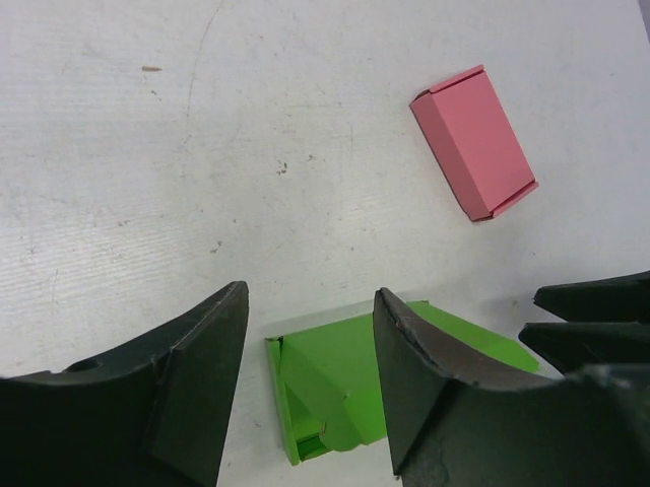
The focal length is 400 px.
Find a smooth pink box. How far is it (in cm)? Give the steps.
Pixel: (461, 117)
Edges: (444, 81), (505, 208)
Size in pixels = √((505 − 444)² + (208 − 81)²) = 141 px
Physical size ≈ 12.8 cm
Distance from the camera = focal length × physical size / size in pixels = 400 × 12.8 / 141 = 36.3 cm
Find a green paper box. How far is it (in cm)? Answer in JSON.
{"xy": [323, 365], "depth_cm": 22.1}
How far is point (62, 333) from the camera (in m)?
0.228
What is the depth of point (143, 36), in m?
0.273
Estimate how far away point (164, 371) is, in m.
0.078
